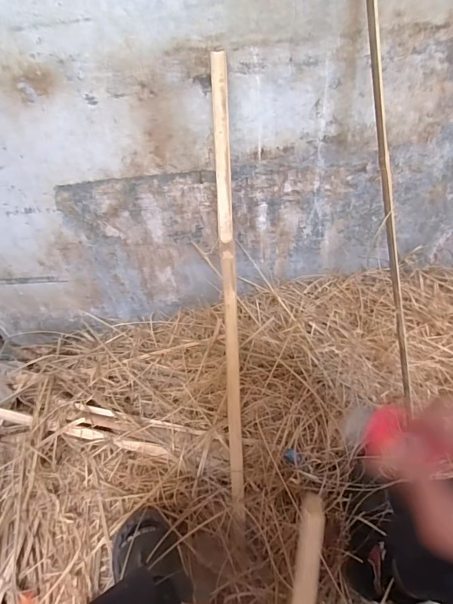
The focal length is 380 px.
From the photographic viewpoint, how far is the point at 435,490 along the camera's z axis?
0.231 m

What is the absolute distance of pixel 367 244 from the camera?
87.8cm

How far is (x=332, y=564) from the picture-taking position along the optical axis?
2.251 ft

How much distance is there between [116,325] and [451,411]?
0.867 meters

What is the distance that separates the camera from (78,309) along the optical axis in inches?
42.61

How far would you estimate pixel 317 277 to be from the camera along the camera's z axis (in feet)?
3.106

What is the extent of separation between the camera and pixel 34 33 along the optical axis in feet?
1.868

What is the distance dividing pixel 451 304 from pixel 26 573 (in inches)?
42.34

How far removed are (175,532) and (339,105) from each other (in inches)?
34.03

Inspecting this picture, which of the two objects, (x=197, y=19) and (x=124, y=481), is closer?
(x=197, y=19)

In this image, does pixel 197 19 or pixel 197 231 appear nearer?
pixel 197 19

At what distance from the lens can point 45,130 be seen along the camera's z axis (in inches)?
26.83

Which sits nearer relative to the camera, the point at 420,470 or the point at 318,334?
the point at 420,470

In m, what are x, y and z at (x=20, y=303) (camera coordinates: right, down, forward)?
(-0.587, 0.005, 1.073)

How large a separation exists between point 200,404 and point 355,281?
1.548 feet

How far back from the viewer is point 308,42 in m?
0.572

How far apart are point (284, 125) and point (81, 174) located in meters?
0.402

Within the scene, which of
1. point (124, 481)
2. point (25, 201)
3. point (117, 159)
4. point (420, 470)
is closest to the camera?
point (420, 470)

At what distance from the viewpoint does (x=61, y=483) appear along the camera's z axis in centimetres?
88.8

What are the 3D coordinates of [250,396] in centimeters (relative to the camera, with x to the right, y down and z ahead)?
(5.7, 22.5, 90.0)

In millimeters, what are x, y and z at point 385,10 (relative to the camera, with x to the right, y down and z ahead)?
(228, -417, 540)

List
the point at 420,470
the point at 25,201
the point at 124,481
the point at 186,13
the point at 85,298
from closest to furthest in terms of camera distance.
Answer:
the point at 420,470, the point at 186,13, the point at 25,201, the point at 124,481, the point at 85,298

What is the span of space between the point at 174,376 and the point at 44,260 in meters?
0.435
